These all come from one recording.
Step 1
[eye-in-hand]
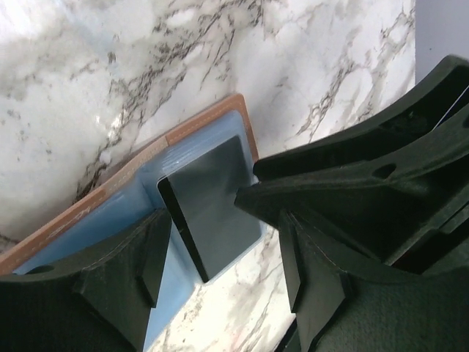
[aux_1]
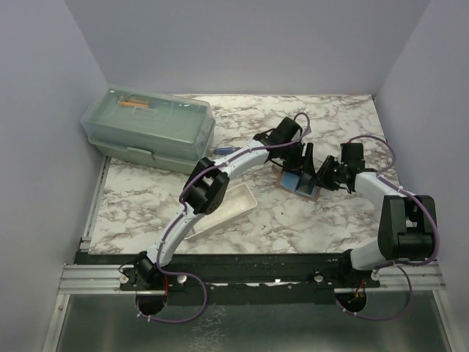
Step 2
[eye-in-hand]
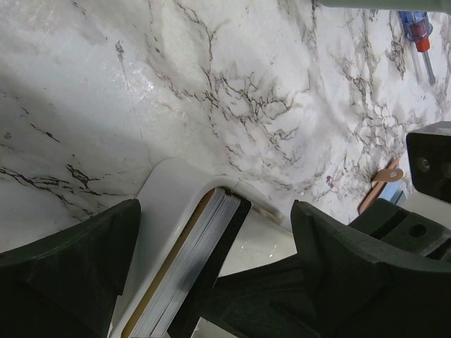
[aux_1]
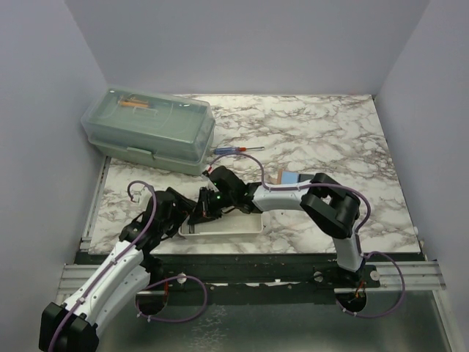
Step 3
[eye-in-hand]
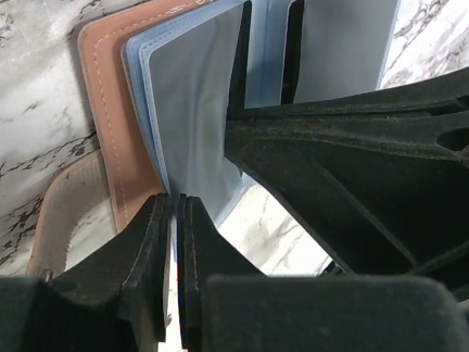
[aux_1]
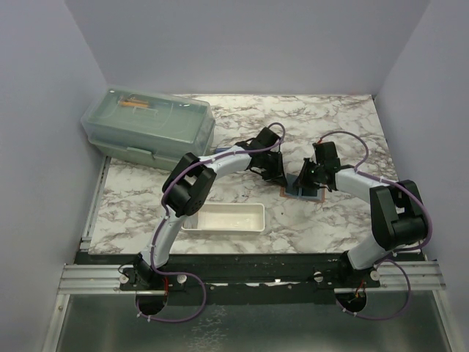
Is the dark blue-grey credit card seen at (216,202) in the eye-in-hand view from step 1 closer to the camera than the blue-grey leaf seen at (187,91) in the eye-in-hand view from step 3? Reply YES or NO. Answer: NO
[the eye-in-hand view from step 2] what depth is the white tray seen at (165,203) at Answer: roughly 5.8 inches
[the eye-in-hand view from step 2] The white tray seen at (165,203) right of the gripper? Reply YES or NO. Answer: NO
